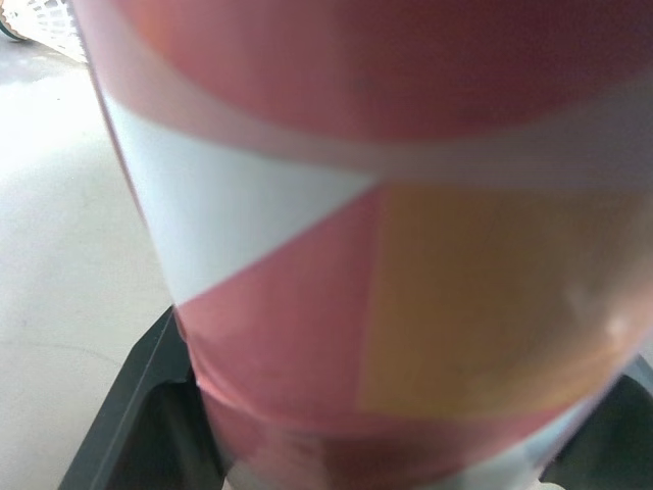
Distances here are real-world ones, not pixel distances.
The distance of point column 556, row 281 from point column 217, row 128 is about 1.6 inches.
The camera is separated from point column 556, row 281 by 1.7 inches.
The camera sees point column 34, row 296 at a depth of 4.8 inches.
Of point column 53, row 192 and point column 531, row 422, the lower depth value goes to point column 531, row 422.
From the viewpoint of this photo, point column 253, row 306 is 1.8 inches away.
The distance from the camera to point column 55, row 393 is 4.0 inches.
From the viewpoint of this photo, point column 217, row 128 is 1.8 inches away.
